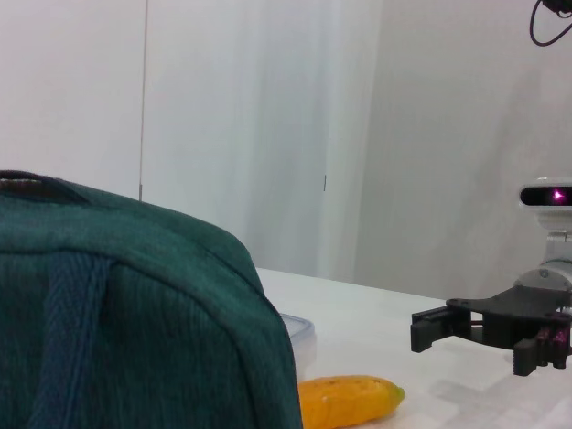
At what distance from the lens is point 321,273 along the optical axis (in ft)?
4.510

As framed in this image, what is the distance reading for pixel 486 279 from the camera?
4.944ft

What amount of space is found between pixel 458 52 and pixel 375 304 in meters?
0.975

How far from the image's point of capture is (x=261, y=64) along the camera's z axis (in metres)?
0.981

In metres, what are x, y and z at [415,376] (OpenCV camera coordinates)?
(0.121, 0.152, 0.528)

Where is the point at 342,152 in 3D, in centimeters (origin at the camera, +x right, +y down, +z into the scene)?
(14.3, -15.7, 140.4)

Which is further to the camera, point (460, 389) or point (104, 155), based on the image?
point (104, 155)

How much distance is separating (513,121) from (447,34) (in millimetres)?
289

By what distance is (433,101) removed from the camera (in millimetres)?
1518

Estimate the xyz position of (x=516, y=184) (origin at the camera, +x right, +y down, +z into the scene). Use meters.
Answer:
(0.601, -0.079, 1.476)

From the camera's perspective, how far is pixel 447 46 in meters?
1.500

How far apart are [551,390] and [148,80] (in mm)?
578

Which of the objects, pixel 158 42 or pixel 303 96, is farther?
pixel 303 96

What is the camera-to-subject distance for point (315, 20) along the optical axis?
3.799ft

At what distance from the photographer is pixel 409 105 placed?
5.033 ft

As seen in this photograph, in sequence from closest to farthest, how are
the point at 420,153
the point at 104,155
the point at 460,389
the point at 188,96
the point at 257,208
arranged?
the point at 460,389 → the point at 104,155 → the point at 188,96 → the point at 257,208 → the point at 420,153

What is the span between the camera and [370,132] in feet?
5.138

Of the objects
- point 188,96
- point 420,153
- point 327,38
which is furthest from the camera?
point 420,153

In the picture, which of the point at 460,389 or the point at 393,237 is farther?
the point at 393,237

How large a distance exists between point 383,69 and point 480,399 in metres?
1.199

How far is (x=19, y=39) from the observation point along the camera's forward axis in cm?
55.0

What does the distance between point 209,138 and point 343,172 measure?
0.621m

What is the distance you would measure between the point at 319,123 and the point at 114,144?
647 millimetres
